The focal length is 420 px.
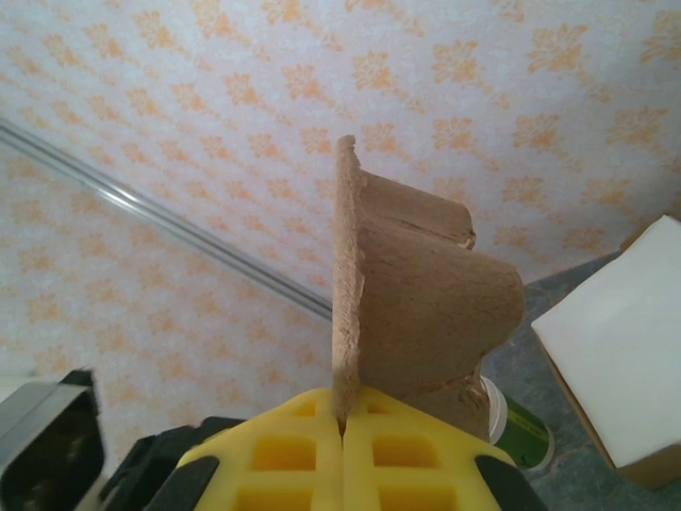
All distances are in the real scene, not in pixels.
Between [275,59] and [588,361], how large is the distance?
1.657ft

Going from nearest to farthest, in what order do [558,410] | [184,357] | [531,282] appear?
[558,410], [531,282], [184,357]

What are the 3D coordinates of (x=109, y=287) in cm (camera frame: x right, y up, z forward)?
(-45.4, -6.9, 79.5)

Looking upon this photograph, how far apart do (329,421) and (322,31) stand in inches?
18.44

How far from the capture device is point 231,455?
63 millimetres

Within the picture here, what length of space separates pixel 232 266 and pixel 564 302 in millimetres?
663

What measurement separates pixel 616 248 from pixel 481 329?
576mm

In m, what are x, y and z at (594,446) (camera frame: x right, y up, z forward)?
(0.278, -0.217, 0.459)

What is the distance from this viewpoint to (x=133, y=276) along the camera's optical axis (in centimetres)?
82.4

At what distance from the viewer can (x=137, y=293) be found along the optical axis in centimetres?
81.8

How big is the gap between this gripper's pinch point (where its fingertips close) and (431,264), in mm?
40

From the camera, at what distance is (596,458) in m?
0.450

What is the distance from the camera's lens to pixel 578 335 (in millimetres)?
488

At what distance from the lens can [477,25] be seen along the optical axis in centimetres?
40.1

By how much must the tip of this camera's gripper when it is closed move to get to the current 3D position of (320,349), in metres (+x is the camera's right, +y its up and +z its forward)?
(-0.056, -0.193, 0.877)

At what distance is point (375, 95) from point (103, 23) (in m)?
0.370

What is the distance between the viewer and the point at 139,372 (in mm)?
771

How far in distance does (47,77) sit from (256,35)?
405 mm

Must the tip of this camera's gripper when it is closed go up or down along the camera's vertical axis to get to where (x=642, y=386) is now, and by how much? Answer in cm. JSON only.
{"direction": "down", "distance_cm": 9.6}

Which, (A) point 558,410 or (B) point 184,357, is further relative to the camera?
(B) point 184,357

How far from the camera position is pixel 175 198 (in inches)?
32.62

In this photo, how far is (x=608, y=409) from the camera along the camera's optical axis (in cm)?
41.5

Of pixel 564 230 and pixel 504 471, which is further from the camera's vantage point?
pixel 564 230

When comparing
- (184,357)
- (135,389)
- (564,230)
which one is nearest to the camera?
(564,230)

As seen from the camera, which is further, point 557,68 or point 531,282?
point 531,282

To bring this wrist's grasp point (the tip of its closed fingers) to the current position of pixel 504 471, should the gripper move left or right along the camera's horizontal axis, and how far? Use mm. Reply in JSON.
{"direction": "right", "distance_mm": 23}

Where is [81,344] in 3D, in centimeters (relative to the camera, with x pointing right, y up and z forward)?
(-47.4, -16.6, 74.1)
